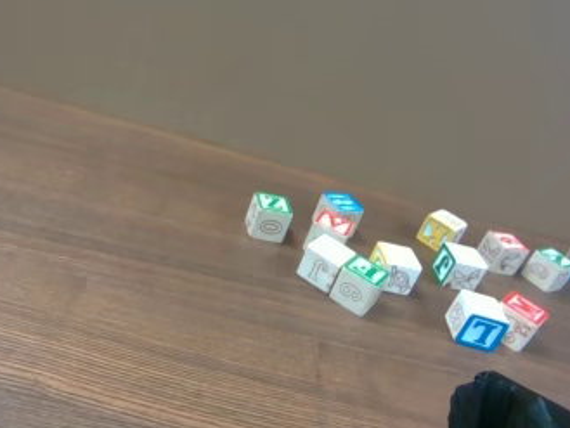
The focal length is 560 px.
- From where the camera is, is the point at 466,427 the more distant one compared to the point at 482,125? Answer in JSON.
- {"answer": false}
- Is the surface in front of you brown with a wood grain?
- Yes, it is brown with a visible wood grain.
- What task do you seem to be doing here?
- I seem to be getting ready to pick up or arrange the letter blocks, though no block is being held in view.
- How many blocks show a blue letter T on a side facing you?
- One block.
